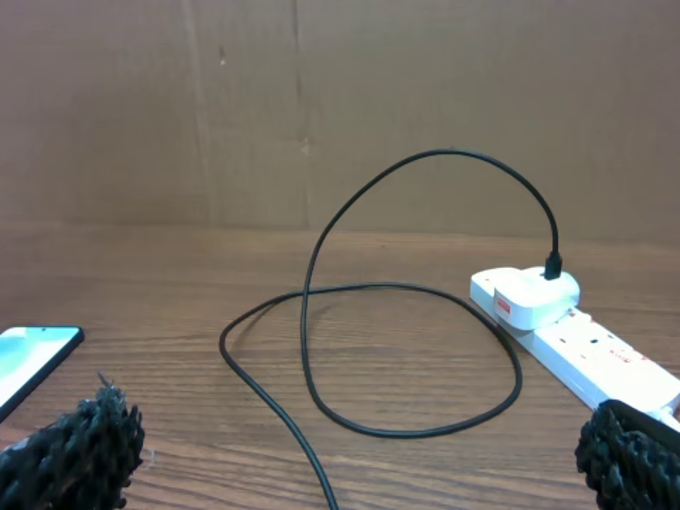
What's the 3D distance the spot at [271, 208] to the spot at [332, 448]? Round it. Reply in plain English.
I get 41 cm.
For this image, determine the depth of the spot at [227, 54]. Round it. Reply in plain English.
Its depth is about 58 cm.
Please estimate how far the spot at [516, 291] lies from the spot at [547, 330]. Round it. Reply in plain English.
Approximately 4 cm.
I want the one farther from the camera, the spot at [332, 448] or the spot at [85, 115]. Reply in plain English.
The spot at [85, 115] is further.
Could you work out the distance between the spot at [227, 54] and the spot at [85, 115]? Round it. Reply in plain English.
Around 23 cm.
